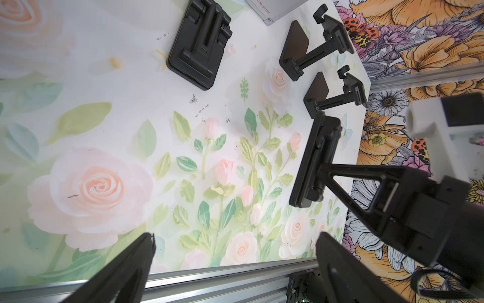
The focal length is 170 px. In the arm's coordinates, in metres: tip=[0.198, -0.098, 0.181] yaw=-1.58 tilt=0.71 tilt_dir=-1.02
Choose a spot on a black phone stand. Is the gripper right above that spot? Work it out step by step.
Black phone stand: at (204, 34)
Where the gripper would land: (161, 172)
Error right in the picture ≈ 0.060 m
Error up in the picture ≈ 0.182 m
Picture right, in the arm's axes = (cos(yaw), sin(yaw)) = (cos(-1.58), sin(-1.58)) = (-0.009, -1.000)
Picture up, in the arm's axes = (-sin(yaw), cos(yaw)) = (1.000, -0.009)
Move = error right * picture right + error up * picture up = 0.060 * (-0.009, -1.000) + 0.182 * (1.000, -0.009) = (0.181, -0.062) m
Goal = tip + move = (0.198, -0.098) + (0.181, -0.062) = (0.379, -0.160) m
Length of the move = sqrt(0.181^2 + (-0.062)^2) = 0.191 m
Lined up (within 0.02 m)? 0.191 >= 0.02, so no
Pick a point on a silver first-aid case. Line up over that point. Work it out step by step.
Silver first-aid case: at (271, 9)
Where the gripper would land: (161, 172)
Error right in the picture ≈ 0.200 m
Error up in the picture ≈ 0.261 m
Picture right, in the arm's axes = (cos(yaw), sin(yaw)) = (cos(-1.58), sin(-1.58)) = (-0.009, -1.000)
Picture up, in the arm's axes = (-sin(yaw), cos(yaw)) = (1.000, -0.009)
Move = error right * picture right + error up * picture up = 0.200 * (-0.009, -1.000) + 0.261 * (1.000, -0.009) = (0.259, -0.202) m
Goal = tip + move = (0.198, -0.098) + (0.259, -0.202) = (0.457, -0.300) m
Length of the move = sqrt(0.259^2 + (-0.202)^2) = 0.328 m
Lined up before moving (within 0.02 m)? 0.328 >= 0.02, so no
